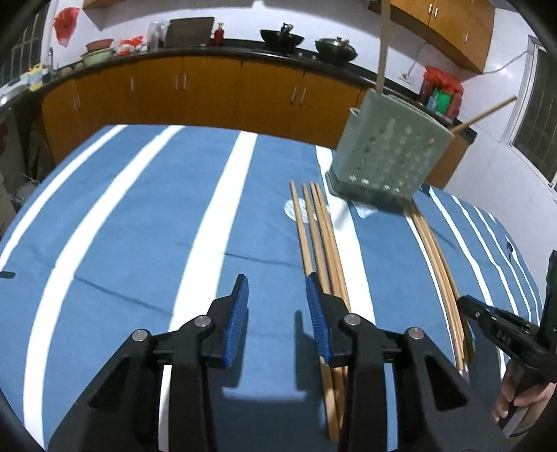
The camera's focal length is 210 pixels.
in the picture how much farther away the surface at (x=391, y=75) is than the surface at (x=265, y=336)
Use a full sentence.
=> The depth gap between the surface at (x=265, y=336) and the farther surface at (x=391, y=75) is 1.271 metres.
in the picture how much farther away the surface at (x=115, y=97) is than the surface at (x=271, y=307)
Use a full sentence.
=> The depth gap between the surface at (x=271, y=307) and the farther surface at (x=115, y=97) is 0.890 metres.
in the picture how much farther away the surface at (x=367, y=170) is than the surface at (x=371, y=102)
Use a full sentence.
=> The depth gap between the surface at (x=371, y=102) and the farther surface at (x=367, y=170) is 0.064 metres.
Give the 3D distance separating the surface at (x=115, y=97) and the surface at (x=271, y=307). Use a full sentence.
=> The real-world distance between the surface at (x=115, y=97) and the surface at (x=271, y=307) is approximately 1.829 metres.
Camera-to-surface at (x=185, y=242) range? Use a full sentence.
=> From the lens, the surface at (x=185, y=242) is about 0.176 metres away.
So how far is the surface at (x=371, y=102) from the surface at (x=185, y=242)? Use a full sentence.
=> The 3D distance between the surface at (x=371, y=102) and the surface at (x=185, y=242) comes to 0.228 metres.
